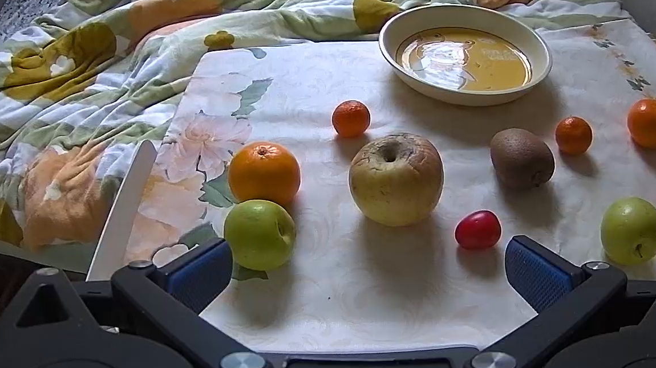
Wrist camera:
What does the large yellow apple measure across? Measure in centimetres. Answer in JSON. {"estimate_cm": 6.8}
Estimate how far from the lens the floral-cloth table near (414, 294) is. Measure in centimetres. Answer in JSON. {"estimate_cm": 28.6}
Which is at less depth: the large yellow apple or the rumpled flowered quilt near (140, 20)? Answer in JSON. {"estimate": "large yellow apple"}
